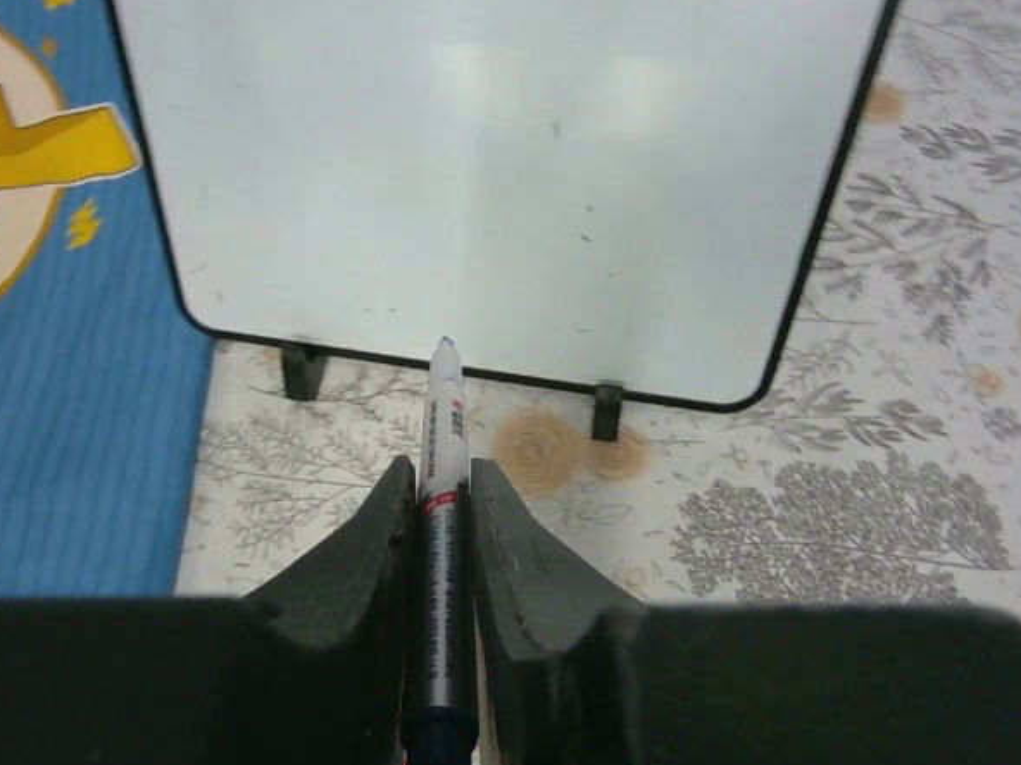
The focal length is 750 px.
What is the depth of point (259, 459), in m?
0.400
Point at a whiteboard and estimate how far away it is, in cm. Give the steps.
Location: (495, 154)
Edges: (157, 186), (826, 186)
Size in pixels = 826 - 157 = 669 px
Actual size ≈ 29.2 cm
Depth = focal length · actual size / size in pixels = 750 · 29.2 / 669 = 32.7 cm
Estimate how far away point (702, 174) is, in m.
0.293
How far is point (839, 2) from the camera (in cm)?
24.7
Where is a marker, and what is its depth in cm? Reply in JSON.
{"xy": [440, 717], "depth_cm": 9.2}
